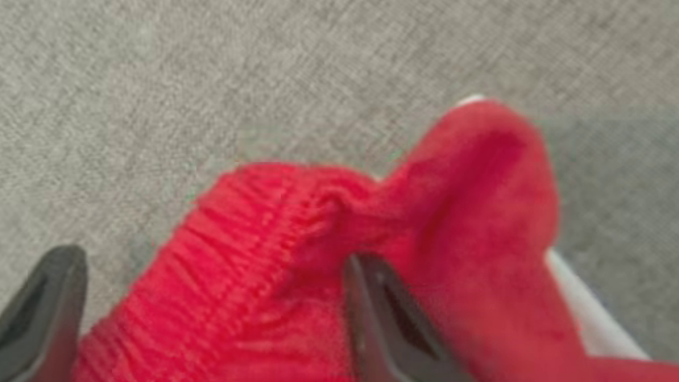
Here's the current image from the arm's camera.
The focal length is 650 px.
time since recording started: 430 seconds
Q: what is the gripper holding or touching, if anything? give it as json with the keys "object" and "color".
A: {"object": "gathered fabric", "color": "red"}
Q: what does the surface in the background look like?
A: grey woven fabric
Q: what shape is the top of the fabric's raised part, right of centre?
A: a rounded bump
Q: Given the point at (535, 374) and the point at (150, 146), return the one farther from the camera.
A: the point at (150, 146)
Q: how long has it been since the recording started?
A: it's been 430 seconds since the recording started.
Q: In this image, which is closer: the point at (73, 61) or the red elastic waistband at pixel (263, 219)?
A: the red elastic waistband at pixel (263, 219)
